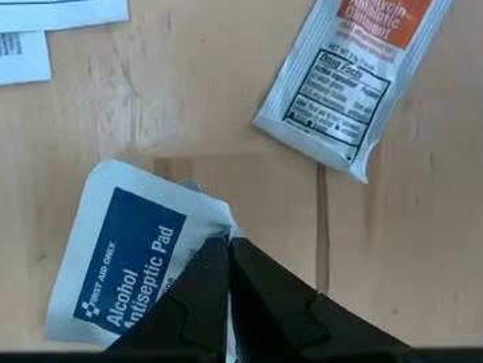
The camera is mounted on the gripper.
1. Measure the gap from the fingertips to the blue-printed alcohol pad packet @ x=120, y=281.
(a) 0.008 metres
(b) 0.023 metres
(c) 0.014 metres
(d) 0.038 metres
(d) 0.038 metres
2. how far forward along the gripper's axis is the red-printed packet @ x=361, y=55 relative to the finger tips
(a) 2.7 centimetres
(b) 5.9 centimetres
(a) 2.7 centimetres
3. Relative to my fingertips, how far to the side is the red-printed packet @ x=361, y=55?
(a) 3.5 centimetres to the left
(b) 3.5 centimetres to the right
(b) 3.5 centimetres to the right
